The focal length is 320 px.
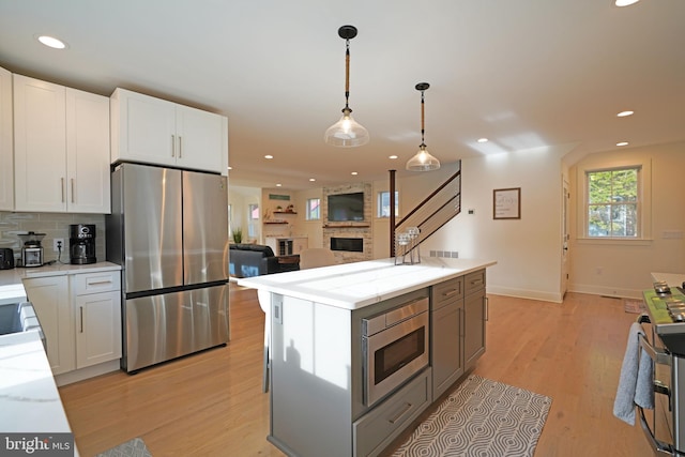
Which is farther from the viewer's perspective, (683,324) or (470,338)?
(470,338)

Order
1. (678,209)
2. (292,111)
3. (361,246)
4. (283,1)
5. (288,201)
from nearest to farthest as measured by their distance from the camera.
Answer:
(283,1), (292,111), (678,209), (361,246), (288,201)

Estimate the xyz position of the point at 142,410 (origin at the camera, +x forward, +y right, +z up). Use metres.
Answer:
(2.14, -1.35, -1.23)

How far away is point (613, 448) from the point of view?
179 centimetres

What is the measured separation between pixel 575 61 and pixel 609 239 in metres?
4.33

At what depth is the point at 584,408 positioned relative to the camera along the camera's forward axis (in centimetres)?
217

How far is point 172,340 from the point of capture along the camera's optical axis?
2871 millimetres

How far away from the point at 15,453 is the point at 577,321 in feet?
16.6

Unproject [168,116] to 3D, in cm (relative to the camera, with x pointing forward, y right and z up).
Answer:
(287, -158, 102)

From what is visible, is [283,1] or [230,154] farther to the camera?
[230,154]

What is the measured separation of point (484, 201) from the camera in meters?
5.71

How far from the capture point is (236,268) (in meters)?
6.87

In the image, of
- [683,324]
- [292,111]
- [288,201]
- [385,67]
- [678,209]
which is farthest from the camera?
[288,201]

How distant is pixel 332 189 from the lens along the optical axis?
995 centimetres

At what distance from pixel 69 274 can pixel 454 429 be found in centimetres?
300

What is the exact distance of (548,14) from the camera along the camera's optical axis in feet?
6.07

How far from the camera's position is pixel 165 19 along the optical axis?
1.88 m

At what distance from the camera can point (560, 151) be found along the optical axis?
482cm

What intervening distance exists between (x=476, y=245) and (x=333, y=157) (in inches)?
122

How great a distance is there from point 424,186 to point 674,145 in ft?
13.6

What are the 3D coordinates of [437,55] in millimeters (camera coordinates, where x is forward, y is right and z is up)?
(2291, 687, 1258)

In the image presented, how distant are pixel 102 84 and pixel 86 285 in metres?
1.71

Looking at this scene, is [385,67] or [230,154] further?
[230,154]
